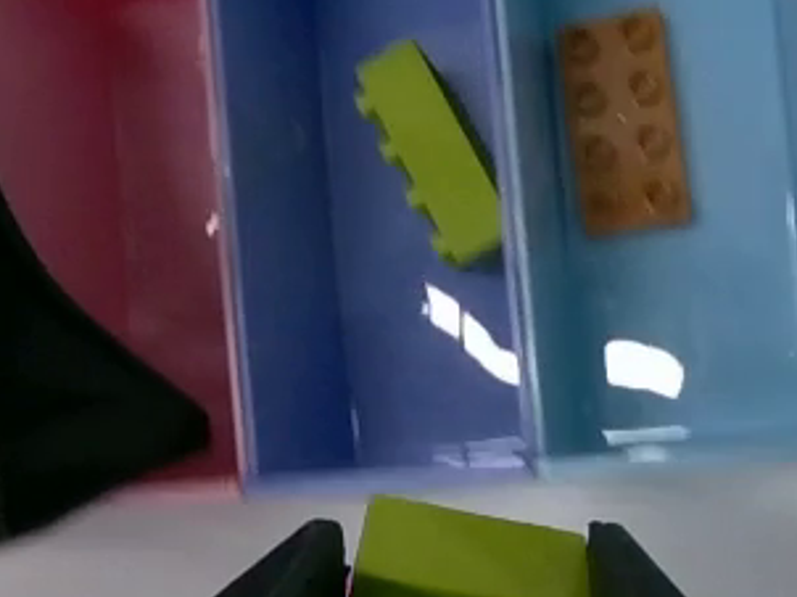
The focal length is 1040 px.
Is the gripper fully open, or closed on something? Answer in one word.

Closed

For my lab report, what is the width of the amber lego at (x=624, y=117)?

3.2 cm

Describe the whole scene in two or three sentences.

Three plastic bins, red, dark blue and light blue, stand side by side on a pale surface. A green toy brick lies on its side in the dark blue bin, and an orange-brown one lies in the light blue bin. At the bottom, dark gripper fingers hold another green block, and a black shape covers part of the left side.

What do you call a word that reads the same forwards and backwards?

A palindrome

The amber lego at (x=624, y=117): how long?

6.5 cm

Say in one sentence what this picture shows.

A gripper holds a green block in front of red, dark blue and light blue bins, two of which have toy bricks in them.

